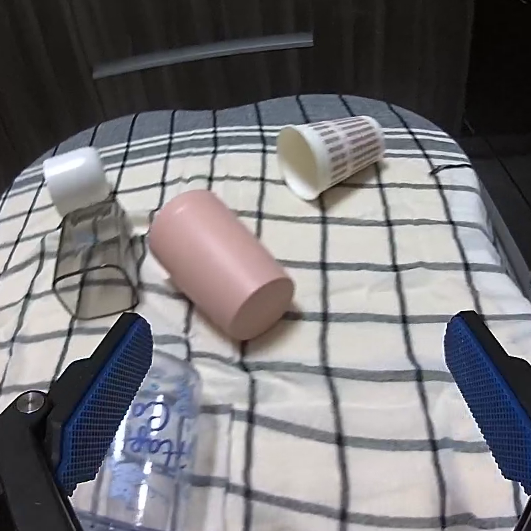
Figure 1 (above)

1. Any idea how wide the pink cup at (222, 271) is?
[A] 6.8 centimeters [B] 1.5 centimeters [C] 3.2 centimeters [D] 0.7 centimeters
A
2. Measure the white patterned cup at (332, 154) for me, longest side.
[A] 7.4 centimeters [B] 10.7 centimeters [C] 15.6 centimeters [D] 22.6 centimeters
B
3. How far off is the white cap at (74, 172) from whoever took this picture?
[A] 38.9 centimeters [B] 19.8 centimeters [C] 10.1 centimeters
A
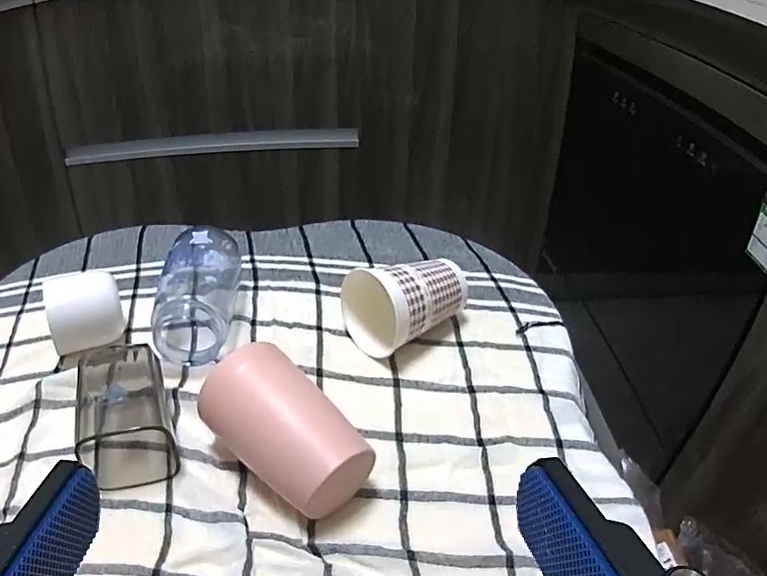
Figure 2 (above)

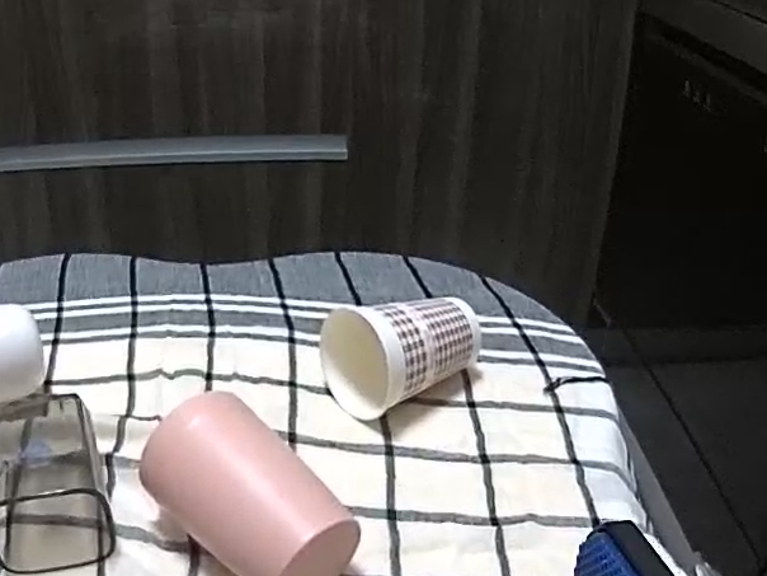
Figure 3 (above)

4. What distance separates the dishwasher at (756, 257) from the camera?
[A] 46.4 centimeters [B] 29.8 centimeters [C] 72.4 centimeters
C
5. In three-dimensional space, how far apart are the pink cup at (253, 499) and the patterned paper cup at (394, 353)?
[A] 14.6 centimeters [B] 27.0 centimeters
A
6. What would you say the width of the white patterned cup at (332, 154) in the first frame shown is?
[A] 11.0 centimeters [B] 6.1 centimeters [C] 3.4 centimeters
B
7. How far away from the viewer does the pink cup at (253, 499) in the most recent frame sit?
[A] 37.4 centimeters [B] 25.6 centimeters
A
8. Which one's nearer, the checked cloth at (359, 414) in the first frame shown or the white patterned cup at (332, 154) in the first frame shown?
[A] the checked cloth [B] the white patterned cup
A
